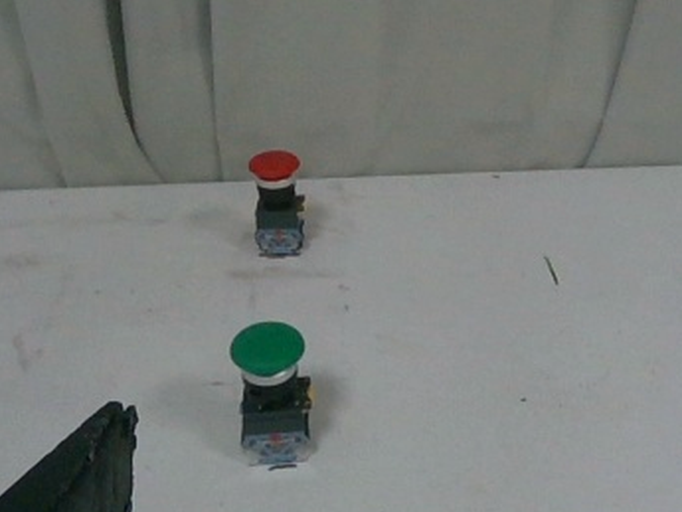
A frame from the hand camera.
- the spot at pixel 24,483 observed depth: 8.4 cm.
- farther from lens, the spot at pixel 390,372 or the spot at pixel 603,505: The spot at pixel 390,372.
- depth reading for the spot at pixel 475,339: 52.6 cm.
- distance between the spot at pixel 621,240 and the spot at pixel 24,483: 59.9 cm.
